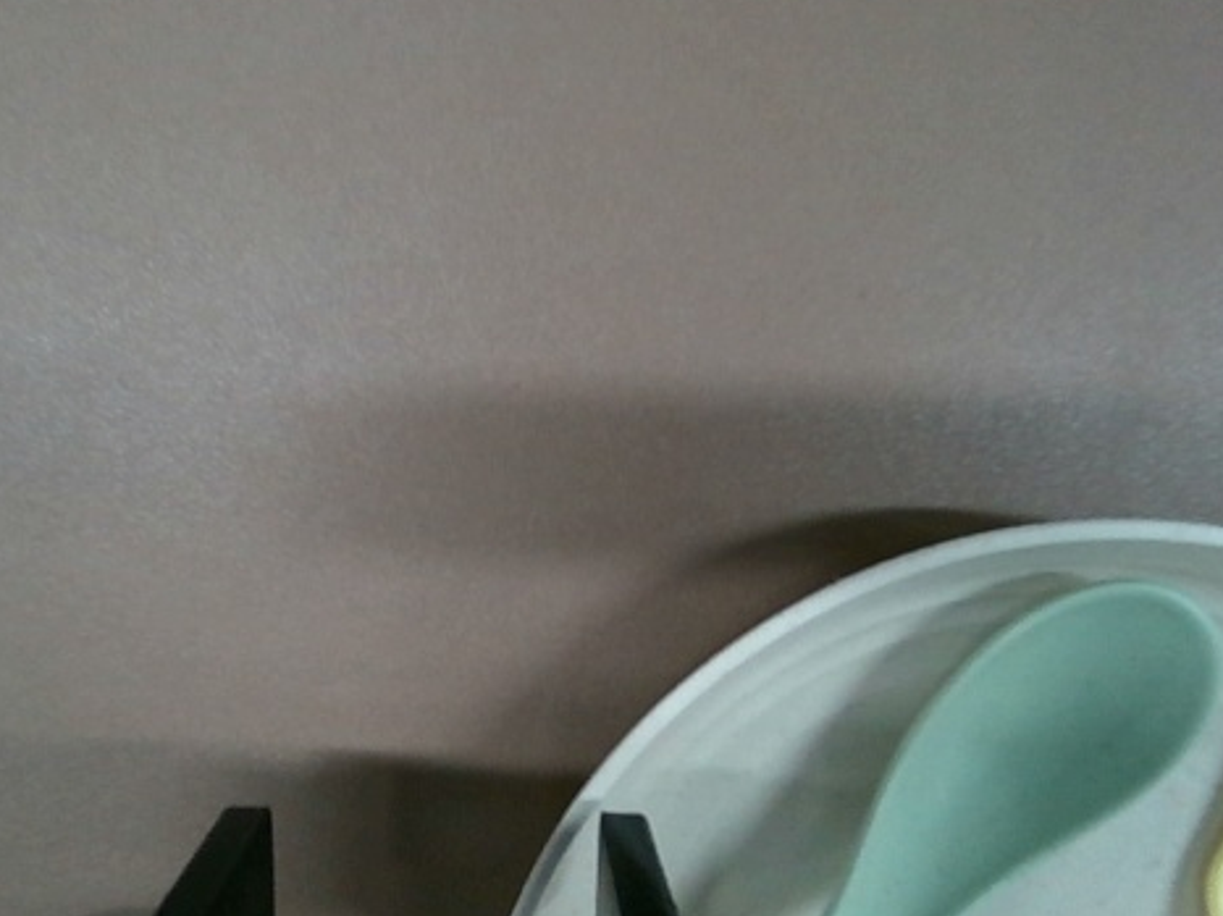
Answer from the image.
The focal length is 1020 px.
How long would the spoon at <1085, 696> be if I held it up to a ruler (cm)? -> 6.9 cm.
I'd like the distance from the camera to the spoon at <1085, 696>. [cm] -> 16.3 cm.
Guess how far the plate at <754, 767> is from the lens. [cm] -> 17.3 cm.
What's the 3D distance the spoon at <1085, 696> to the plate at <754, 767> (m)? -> 0.054 m.
